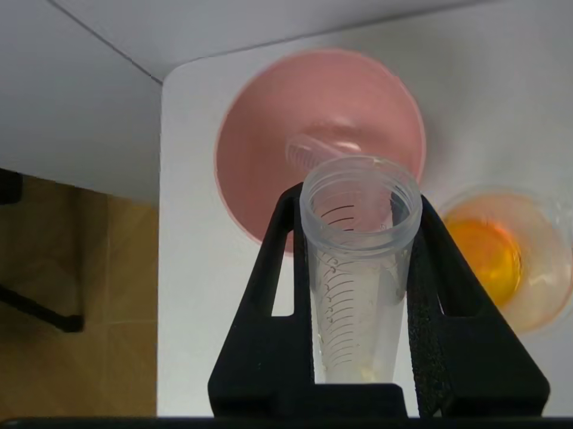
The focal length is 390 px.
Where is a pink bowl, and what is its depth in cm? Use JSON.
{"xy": [326, 94], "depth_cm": 31.6}
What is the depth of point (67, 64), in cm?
37.3
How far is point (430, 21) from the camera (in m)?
0.342
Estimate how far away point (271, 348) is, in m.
0.072
